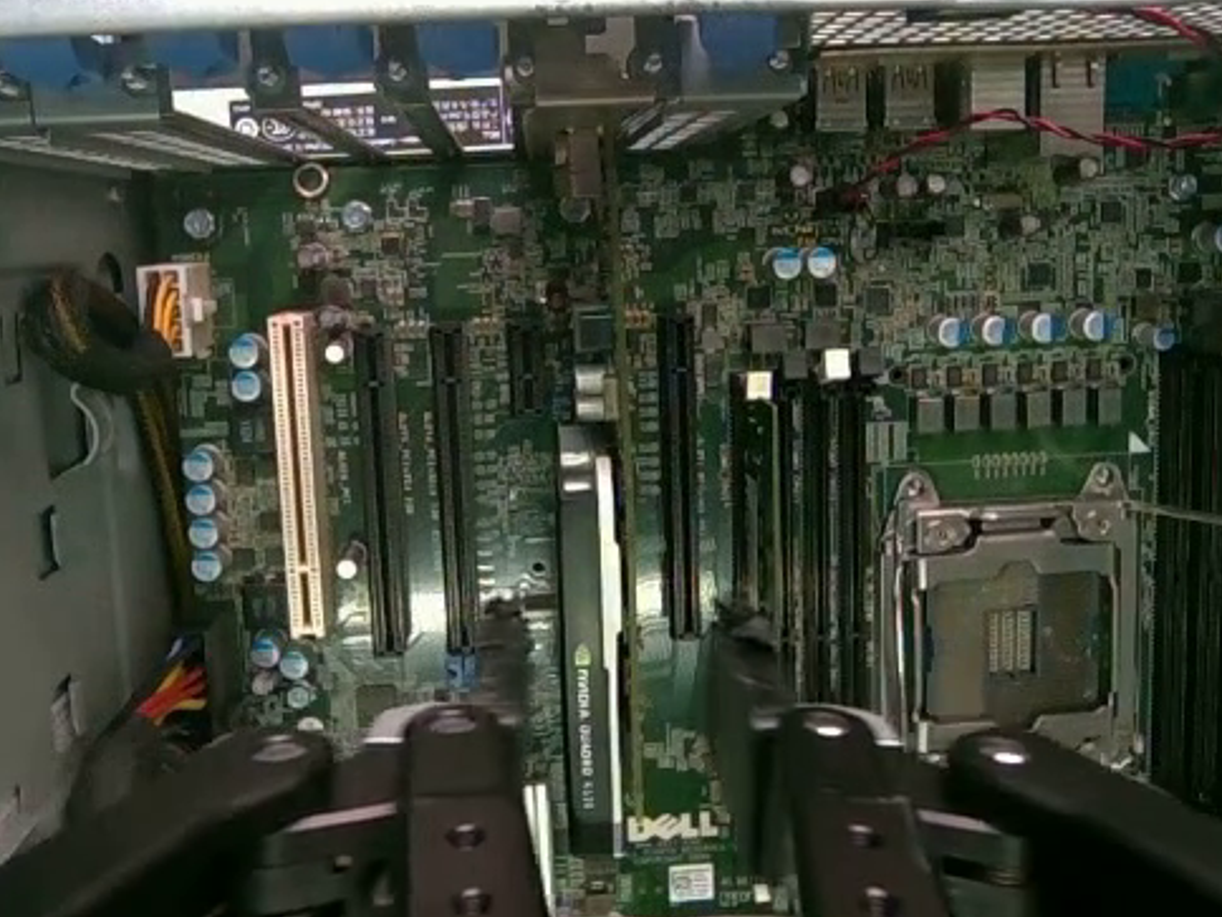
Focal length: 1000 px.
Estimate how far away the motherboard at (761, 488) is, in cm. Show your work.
Real size: about 27.4 cm
Edges: (194, 551), (1168, 443)
Size in pixels = sqrt((1168 - 194)^2 + (551 - 443)^2) = 980 px
Distance = focal length * real size / size in pixels = 1000 * 27.4 / 980 = 28.0 cm
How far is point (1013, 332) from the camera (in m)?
0.277
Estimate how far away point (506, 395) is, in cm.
27.2
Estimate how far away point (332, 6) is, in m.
0.117
